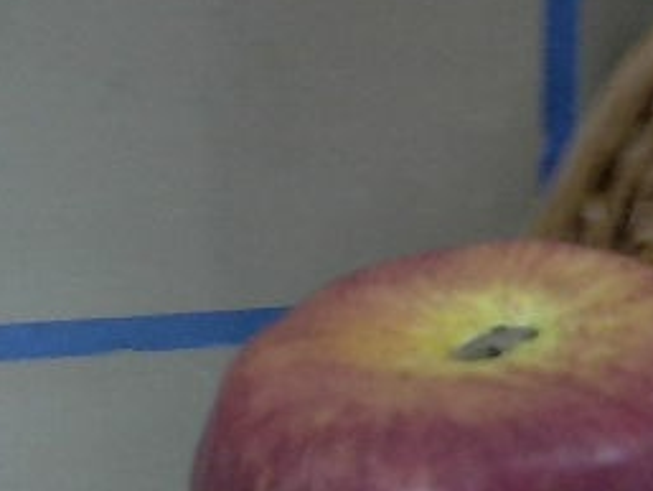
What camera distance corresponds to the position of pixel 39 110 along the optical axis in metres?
0.290

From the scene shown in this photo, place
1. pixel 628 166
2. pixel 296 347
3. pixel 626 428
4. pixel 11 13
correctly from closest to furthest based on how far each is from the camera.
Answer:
1. pixel 626 428
2. pixel 296 347
3. pixel 628 166
4. pixel 11 13

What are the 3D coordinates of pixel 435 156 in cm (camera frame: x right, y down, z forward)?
(2.8, -2.3, 30.2)

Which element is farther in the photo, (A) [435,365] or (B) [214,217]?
(B) [214,217]

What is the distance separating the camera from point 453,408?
0.469 feet

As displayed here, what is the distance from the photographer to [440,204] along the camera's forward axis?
30.5 cm

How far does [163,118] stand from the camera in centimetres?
29.3

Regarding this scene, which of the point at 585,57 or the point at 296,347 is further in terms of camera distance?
the point at 585,57

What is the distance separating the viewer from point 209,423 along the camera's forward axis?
6.33 inches

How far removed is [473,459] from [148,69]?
178mm

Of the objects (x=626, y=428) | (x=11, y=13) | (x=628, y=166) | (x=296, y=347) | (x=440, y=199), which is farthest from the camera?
(x=440, y=199)

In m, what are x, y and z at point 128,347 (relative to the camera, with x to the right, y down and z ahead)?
(-0.050, 0.026, 0.309)

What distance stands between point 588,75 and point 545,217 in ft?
0.242

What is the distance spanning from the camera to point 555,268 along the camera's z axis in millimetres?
172

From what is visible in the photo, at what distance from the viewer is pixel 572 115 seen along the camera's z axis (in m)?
0.302

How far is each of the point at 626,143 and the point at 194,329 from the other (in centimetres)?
12.7

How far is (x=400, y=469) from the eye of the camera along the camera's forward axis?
0.448ft

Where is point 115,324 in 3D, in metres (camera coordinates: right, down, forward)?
(-0.053, 0.020, 0.307)

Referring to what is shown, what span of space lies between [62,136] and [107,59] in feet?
0.072

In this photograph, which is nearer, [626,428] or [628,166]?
[626,428]

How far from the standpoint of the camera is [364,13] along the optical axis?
0.290 metres

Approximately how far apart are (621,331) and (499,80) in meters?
0.153

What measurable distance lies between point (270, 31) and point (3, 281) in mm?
91
